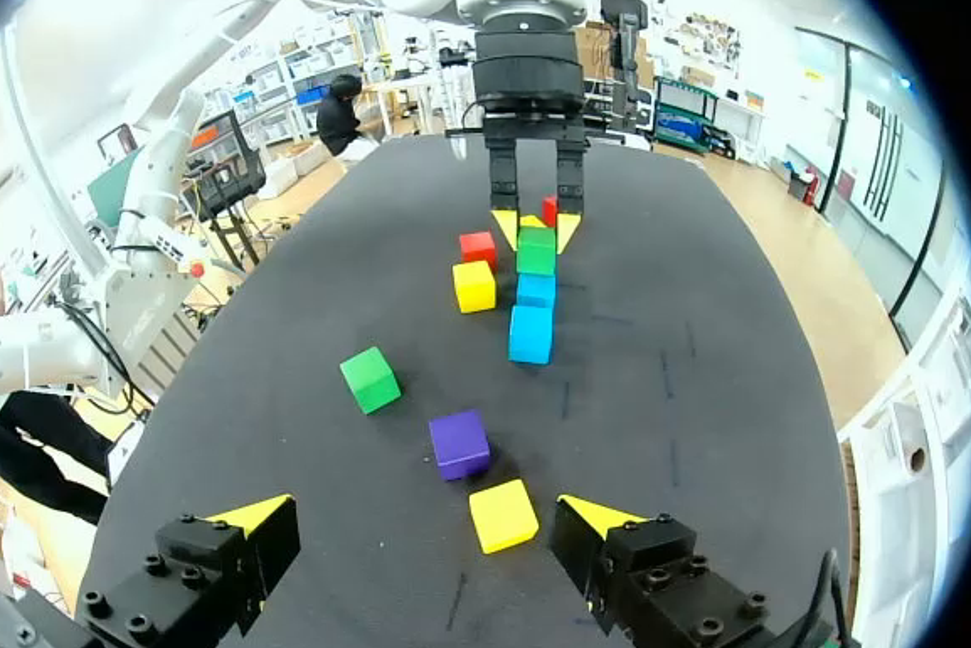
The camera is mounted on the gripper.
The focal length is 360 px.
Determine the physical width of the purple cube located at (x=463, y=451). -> 3.0 centimetres
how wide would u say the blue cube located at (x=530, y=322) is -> 3.0 centimetres
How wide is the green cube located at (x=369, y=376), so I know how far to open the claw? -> 2.9 centimetres
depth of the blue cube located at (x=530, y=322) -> 24.6 centimetres
